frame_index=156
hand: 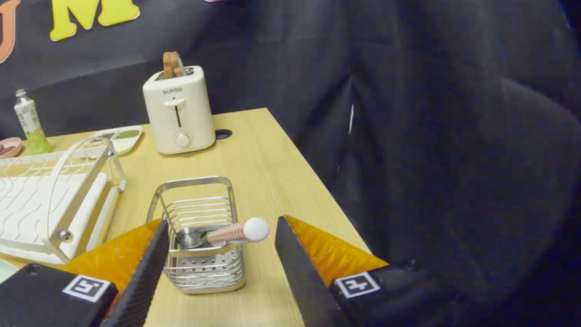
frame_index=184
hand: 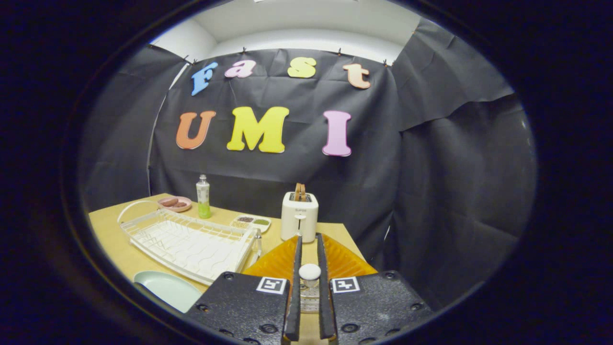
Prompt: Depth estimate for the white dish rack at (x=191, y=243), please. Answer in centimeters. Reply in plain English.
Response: In this image, the depth of the white dish rack at (x=191, y=243) is roughly 31.0cm.

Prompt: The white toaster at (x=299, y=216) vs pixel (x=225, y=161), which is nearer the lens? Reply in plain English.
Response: Between the white toaster at (x=299, y=216) and pixel (x=225, y=161), the lens is nearest to the white toaster at (x=299, y=216).

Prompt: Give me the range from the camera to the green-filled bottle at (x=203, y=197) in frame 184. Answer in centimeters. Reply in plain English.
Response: In camera coordinates, the green-filled bottle at (x=203, y=197) in frame 184 has a depth of 54.5cm.

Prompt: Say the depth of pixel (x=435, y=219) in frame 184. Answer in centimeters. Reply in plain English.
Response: Pixel (x=435, y=219) in frame 184 lies at roughly 47.7cm from the camera.

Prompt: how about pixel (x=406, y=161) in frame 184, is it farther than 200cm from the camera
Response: No.

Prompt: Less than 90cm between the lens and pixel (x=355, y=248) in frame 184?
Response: Yes.

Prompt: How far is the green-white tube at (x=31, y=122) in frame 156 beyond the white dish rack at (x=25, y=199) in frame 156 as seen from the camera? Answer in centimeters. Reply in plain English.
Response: With the white dish rack at (x=25, y=199) in frame 156 set to zero depth, the green-white tube at (x=31, y=122) in frame 156 sits at 11.6cm.

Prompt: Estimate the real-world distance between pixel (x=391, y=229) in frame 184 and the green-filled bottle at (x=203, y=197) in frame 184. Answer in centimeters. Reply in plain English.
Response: The estimated distance from the green-filled bottle at (x=203, y=197) in frame 184 to pixel (x=391, y=229) in frame 184 is 102.5cm.

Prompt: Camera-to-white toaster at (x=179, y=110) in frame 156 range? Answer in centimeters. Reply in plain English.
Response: The photo places the white toaster at (x=179, y=110) in frame 156 at a depth of 40.0cm.

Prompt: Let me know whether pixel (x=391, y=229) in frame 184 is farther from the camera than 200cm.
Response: No.

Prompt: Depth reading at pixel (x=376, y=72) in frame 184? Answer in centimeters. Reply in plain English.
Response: Pixel (x=376, y=72) in frame 184 has a depth from the camera of 82.8cm.

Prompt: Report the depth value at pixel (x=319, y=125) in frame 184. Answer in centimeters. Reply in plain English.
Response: From where the picture was taken, pixel (x=319, y=125) in frame 184 is about 84.7cm away.

